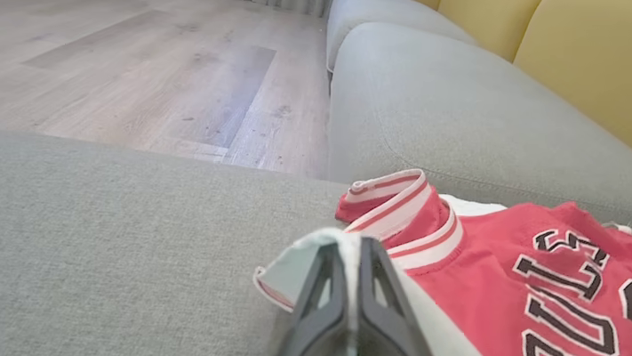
How far into the scene is the surface at (276, 56), counting from the camera? (in inches)
86.9 in
What's the range from the camera to the surface at (13, 101)? (in inches)
48.6 in
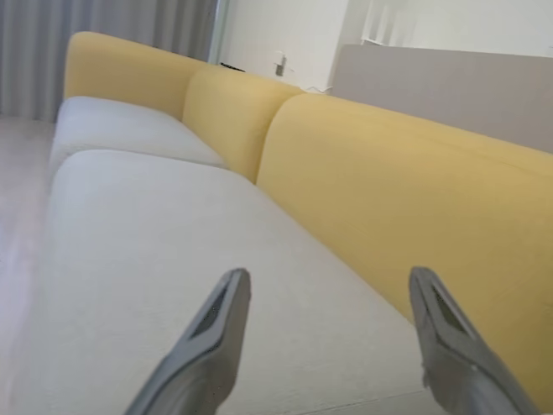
How far into the scene is the surface at (454, 317), counting from the camera? (in inches)
3.2 in
What's the range from the camera to the surface at (239, 7)? (in inches)
111.8 in
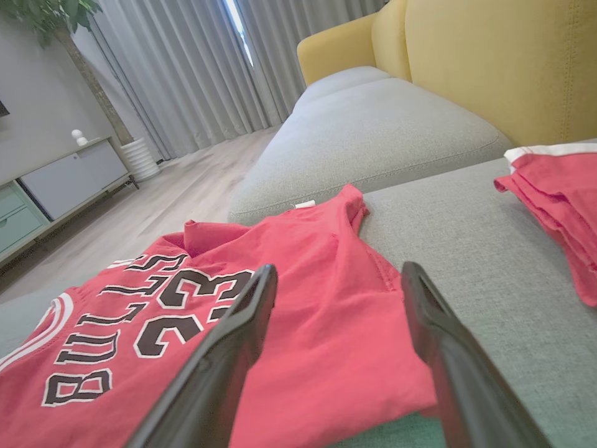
How far into the scene is the surface at (481, 134), counting from the camera? (in inches)
20.1 in
What's the range from the camera to the surface at (185, 93)? (in inches)
143.1 in
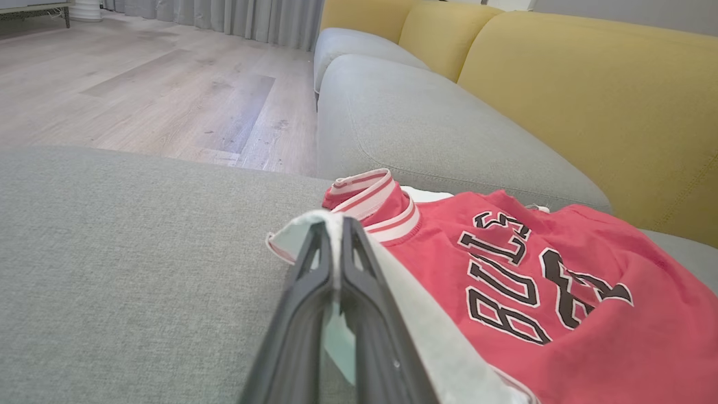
How far into the scene is the surface at (142, 376), counting from the camera? (in inches)
6.1 in
What's the range from the camera to the surface at (468, 302)? (in inches)
9.4 in
